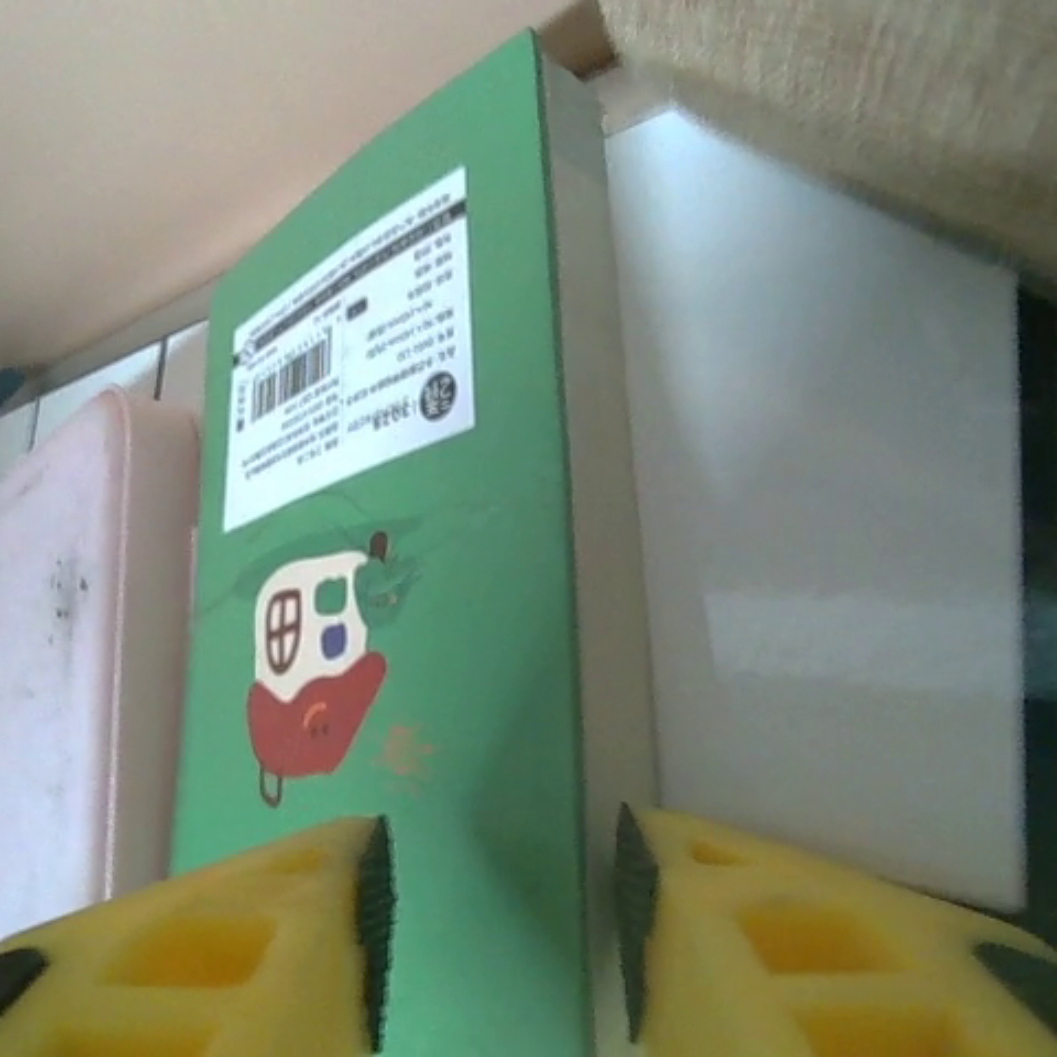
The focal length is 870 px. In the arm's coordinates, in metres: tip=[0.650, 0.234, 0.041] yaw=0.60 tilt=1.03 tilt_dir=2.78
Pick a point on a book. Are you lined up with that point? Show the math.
Book: at (397, 617)
Spot straight below the gripper: (515, 858)
Gap right in the picture ≈ -0.020 m
Gap up in the picture ≈ 0.031 m
Picture right, in the arm's axes = (cos(yaw), sin(yaw)) = (cos(0.60), sin(0.60)) = (0.825, 0.565)
Picture up, in the arm's axes = (-sin(yaw), cos(yaw)) = (-0.565, 0.825)
Move = gap right * picture right + gap up * picture up = -0.020 * (0.825, 0.565) + 0.031 * (-0.565, 0.825) = (-0.034, 0.014) m
New position = tip + move = (0.650, 0.234) + (-0.034, 0.014) = (0.616, 0.248) m
Distance to move = sqrt((-0.034)^2 + 0.014^2) = 0.037 m
Lined up (within 0.02 m)? 0.037 >= 0.02, so no
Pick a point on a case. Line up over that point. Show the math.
Case: at (45, 705)
Spot straight below the gripper: (515, 858)
Gap right in the picture ≈ -0.120 m
Gap up in the picture ≈ 0.028 m
Picture right, in the arm's axes = (cos(yaw), sin(yaw)) = (cos(0.60), sin(0.60)) = (0.825, 0.565)
Picture up, in the arm's axes = (-sin(yaw), cos(yaw)) = (-0.565, 0.825)
Move = gap right * picture right + gap up * picture up = -0.120 * (0.825, 0.565) + 0.028 * (-0.565, 0.825) = (-0.115, -0.045) m
New position = tip + move = (0.650, 0.234) + (-0.115, -0.045) = (0.535, 0.189) m
Distance to move = sqrt((-0.115)^2 + (-0.045)^2) = 0.123 m
Lined up before moving (within 0.02 m)? 0.123 >= 0.02, so no
